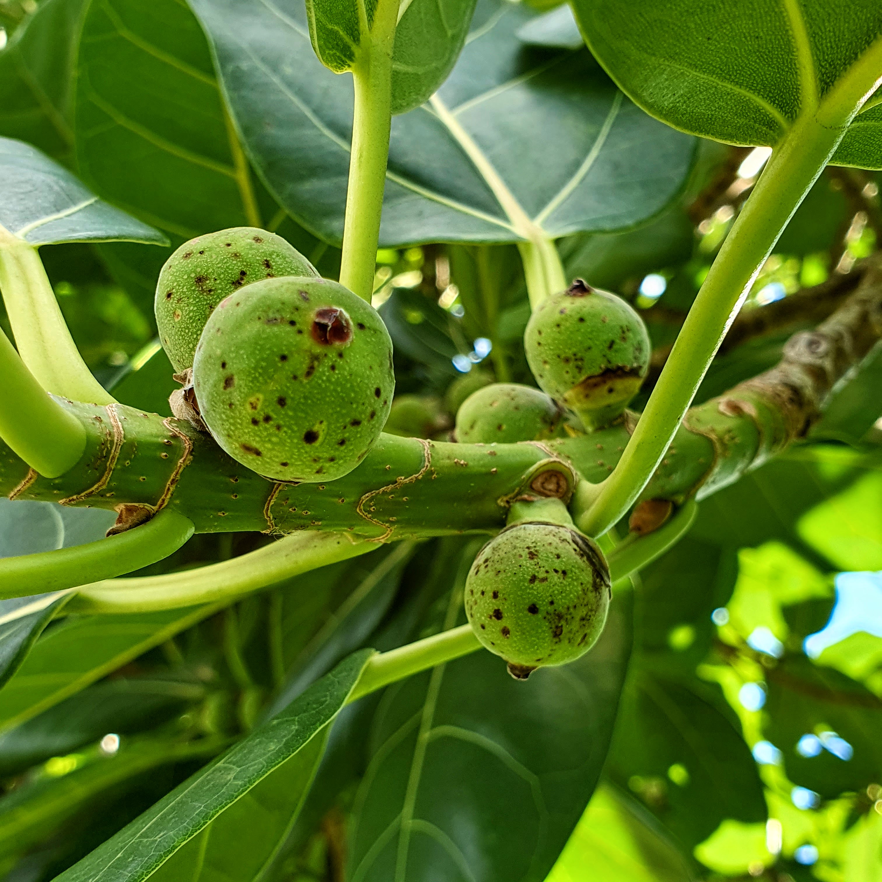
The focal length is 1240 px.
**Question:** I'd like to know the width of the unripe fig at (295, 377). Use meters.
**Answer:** 0.030

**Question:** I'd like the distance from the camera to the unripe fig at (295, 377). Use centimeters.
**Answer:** 17.5

